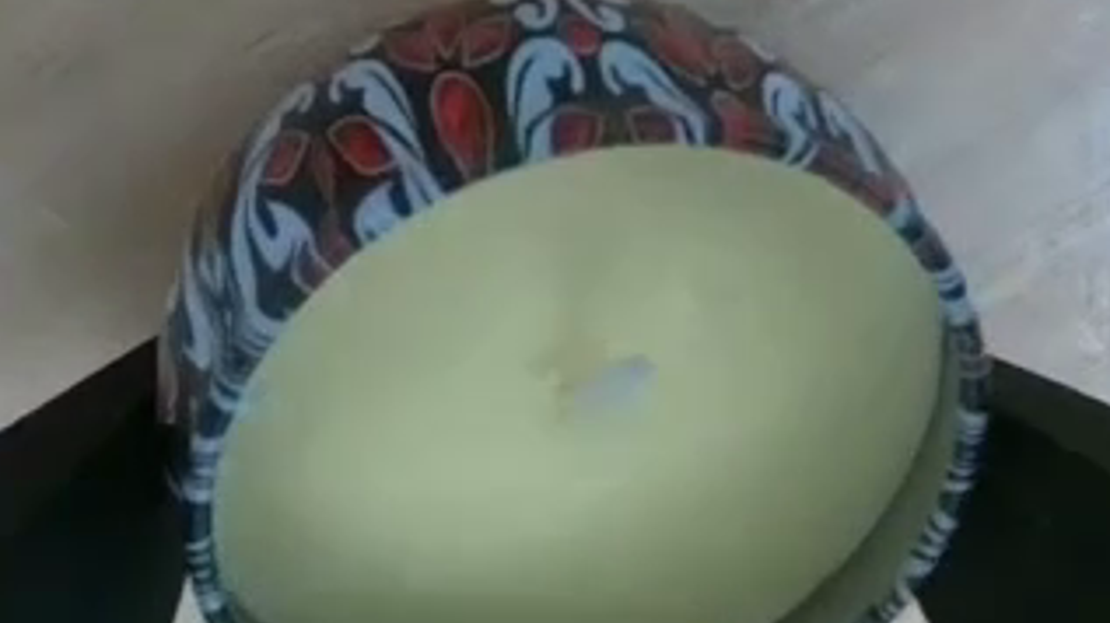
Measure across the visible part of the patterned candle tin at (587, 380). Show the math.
Physical size ≈ 5.8 cm
Endpoints: (180, 446), (975, 318)
Apparent size = √((975 − 180)² + (446 − 318)²) = 805 px
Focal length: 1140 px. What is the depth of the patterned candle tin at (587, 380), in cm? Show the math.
Distance from the camera = focal length × physical size ÷ apparent size = 1140 × 5.8 ÷ 805 = 8.2 cm
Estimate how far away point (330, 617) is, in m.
0.090
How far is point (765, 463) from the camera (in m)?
0.091
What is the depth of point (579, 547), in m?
0.093
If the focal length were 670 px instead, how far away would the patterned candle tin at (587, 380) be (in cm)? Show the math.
Distance from the camera = focal length × physical size ÷ apparent size = 670 × 5.8 ÷ 805 = 4.8 cm
